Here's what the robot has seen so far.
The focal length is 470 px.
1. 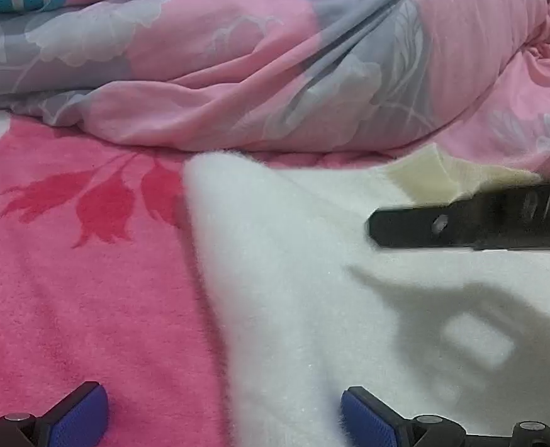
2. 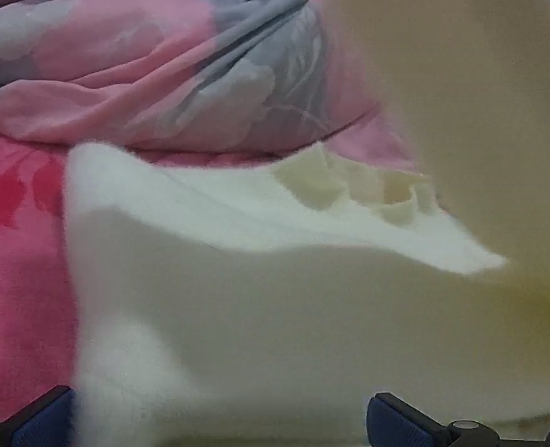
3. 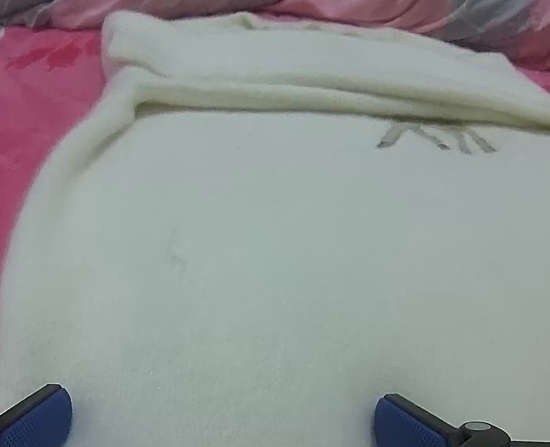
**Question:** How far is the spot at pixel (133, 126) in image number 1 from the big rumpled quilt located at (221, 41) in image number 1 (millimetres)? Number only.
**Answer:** 92

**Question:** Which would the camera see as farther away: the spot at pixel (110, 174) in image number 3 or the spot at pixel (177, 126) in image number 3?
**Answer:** spot at pixel (177, 126) in image number 3

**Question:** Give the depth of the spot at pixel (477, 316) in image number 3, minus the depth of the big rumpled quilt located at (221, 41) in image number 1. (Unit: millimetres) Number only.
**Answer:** -159

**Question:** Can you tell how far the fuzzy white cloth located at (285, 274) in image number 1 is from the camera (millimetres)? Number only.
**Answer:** 179

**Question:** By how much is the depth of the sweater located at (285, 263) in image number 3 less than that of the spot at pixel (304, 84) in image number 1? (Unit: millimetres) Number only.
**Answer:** 140

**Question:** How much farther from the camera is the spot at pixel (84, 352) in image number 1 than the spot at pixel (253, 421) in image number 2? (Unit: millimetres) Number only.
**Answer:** 26

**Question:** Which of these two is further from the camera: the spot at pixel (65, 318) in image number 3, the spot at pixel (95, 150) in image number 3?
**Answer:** spot at pixel (95, 150) in image number 3

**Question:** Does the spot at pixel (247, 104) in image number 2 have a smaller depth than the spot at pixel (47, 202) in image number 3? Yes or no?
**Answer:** no

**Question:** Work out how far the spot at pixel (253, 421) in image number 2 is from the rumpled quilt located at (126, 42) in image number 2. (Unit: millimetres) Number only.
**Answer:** 310

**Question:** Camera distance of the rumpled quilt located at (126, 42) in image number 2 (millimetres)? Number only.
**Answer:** 339

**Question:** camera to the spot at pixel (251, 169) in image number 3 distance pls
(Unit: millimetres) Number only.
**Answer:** 245

